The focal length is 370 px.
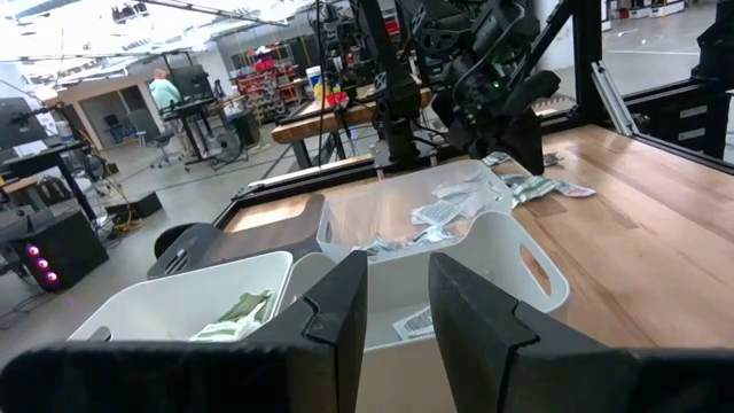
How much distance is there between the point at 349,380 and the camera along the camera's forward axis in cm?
7.2

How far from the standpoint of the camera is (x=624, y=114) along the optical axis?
0.640 m

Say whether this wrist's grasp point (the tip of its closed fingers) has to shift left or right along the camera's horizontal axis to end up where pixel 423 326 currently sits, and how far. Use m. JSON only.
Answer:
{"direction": "right", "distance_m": 0.038}

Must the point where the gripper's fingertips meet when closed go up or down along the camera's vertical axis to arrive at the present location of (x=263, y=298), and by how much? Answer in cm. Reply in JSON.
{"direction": "down", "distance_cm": 6.9}

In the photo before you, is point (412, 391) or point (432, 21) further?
point (432, 21)

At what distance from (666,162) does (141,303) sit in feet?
2.224

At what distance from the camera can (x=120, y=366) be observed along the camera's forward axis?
34 millimetres

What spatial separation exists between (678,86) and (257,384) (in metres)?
1.012

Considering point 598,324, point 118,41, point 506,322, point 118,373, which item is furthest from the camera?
point 118,41

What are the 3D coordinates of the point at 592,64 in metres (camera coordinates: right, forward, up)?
(0.429, 0.709, 0.280)

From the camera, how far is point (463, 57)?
51.6 cm

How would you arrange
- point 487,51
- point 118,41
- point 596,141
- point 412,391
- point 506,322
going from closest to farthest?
point 506,322 → point 412,391 → point 487,51 → point 596,141 → point 118,41

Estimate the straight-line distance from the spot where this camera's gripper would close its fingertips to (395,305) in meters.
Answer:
0.272

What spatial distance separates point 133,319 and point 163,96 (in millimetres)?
4848

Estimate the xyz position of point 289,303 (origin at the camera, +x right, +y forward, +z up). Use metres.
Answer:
(-0.069, 0.317, -0.080)

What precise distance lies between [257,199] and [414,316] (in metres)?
0.597

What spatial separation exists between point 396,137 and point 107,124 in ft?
16.586

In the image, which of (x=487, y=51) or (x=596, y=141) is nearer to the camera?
(x=487, y=51)

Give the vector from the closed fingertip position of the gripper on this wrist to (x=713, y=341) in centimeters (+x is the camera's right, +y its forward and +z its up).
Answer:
(22.3, 14.0, -7.0)

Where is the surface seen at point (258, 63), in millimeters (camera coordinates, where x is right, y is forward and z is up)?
(-1355, 4495, 1782)

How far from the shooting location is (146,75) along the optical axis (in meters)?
4.466

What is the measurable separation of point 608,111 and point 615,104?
17mm

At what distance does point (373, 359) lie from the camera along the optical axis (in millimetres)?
227

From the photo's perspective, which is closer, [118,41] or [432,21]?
[432,21]

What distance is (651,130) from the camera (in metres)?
0.763

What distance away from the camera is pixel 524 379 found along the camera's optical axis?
2.21 inches

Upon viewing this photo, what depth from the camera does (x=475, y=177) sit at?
596 mm
